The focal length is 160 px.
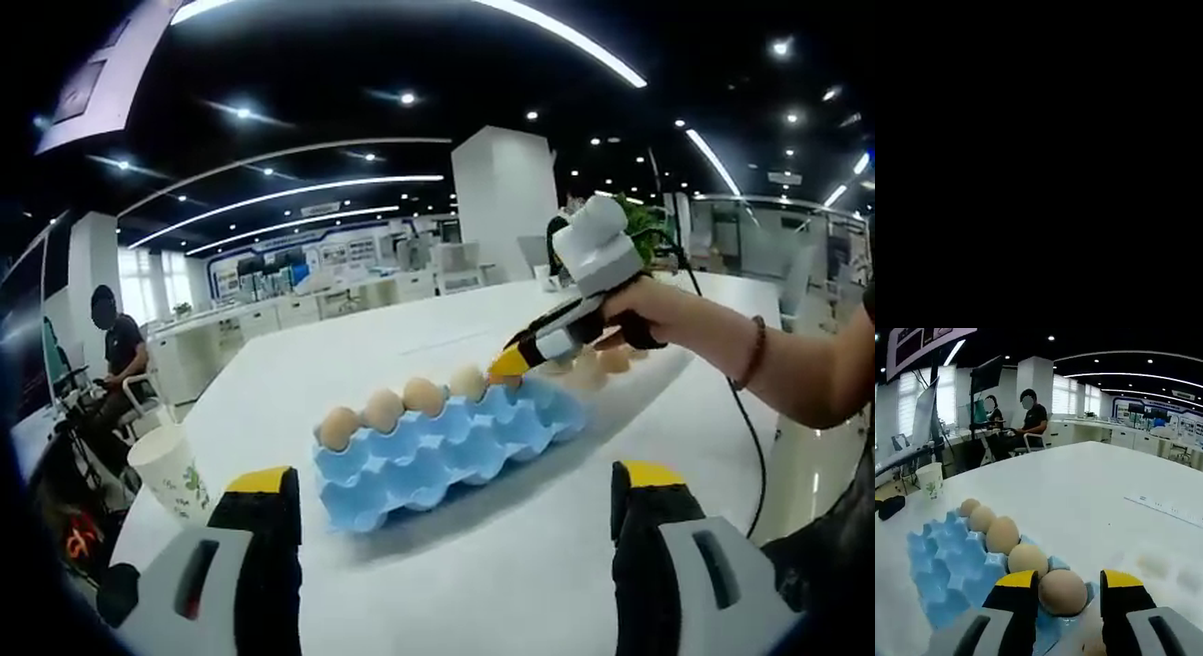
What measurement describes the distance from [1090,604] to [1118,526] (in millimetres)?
167

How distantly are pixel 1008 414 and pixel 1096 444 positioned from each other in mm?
2084

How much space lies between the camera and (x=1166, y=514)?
25.2cm

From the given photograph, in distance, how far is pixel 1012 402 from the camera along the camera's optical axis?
186.78 inches

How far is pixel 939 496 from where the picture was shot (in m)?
0.336

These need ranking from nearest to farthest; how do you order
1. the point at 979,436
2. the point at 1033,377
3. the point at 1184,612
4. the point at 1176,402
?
the point at 1184,612 < the point at 979,436 < the point at 1033,377 < the point at 1176,402

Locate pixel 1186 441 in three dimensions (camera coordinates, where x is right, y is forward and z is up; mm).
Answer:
(2497, 1873, 922)

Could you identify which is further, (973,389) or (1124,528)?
(973,389)

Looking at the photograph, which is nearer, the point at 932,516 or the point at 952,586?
the point at 952,586

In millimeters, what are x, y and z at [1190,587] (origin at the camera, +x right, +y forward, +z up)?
(147, 89, -99)

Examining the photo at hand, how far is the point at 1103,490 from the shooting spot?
35.8 cm

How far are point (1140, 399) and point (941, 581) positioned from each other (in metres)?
7.367

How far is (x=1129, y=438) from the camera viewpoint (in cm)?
215.3

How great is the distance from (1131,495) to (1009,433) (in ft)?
6.673

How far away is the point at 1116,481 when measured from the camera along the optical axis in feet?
1.325

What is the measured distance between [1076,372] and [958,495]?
6.007 meters

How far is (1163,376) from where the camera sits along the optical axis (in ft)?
8.994

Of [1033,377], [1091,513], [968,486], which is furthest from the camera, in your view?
[1033,377]

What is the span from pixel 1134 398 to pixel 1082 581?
7.322 meters

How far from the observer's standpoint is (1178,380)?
2.484 m

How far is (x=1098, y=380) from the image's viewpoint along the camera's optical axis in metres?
5.090

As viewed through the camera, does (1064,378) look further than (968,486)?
Yes

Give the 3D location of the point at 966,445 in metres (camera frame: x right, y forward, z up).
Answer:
(-0.929, 1.863, 0.569)
